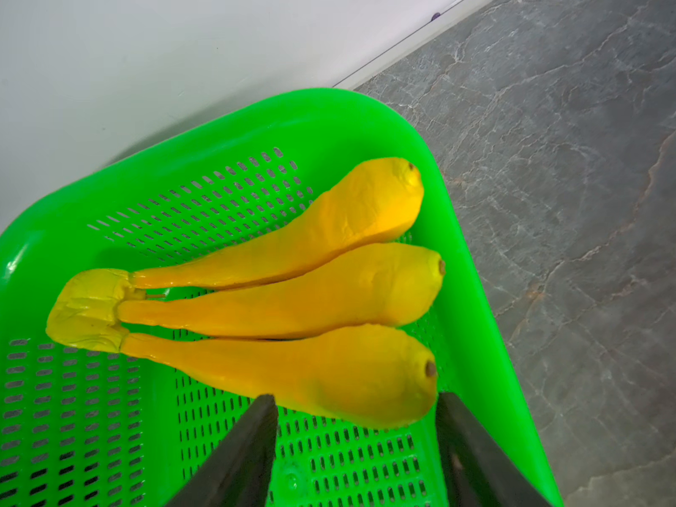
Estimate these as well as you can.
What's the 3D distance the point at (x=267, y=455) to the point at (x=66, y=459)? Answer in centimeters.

The straight-line distance between the point at (x=267, y=455) and the point at (x=66, y=459) is 16.9cm.

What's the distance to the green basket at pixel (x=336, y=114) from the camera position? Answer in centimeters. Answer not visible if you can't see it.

The green basket at pixel (x=336, y=114) is at a depth of 13.0cm.

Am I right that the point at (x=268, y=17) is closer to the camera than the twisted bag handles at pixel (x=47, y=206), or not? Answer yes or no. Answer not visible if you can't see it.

not visible

